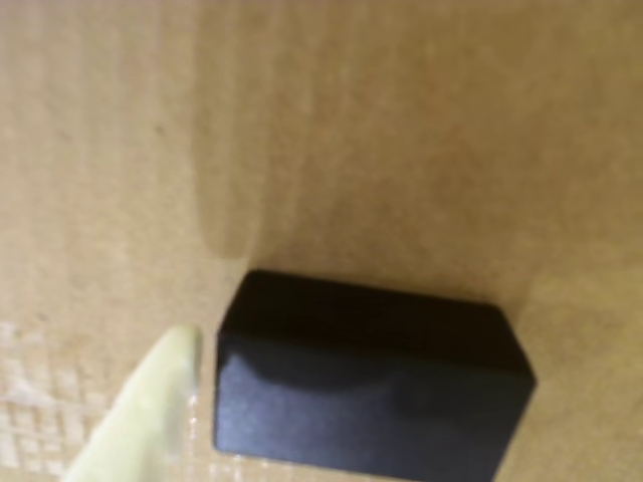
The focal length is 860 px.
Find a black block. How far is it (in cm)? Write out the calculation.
Position in the image: (372, 386)
Edges: (217, 357), (526, 404)
Apparent size = sqrt((526 - 217)**2 + (404 - 357)**2) = 313 px
Physical size ~ 3.5 cm
Distance = focal length * physical size / apparent size = 860 * 3.5 / 313 = 9.6 cm
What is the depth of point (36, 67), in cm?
10.0
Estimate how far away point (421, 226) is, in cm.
10.3
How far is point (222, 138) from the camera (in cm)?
10.1
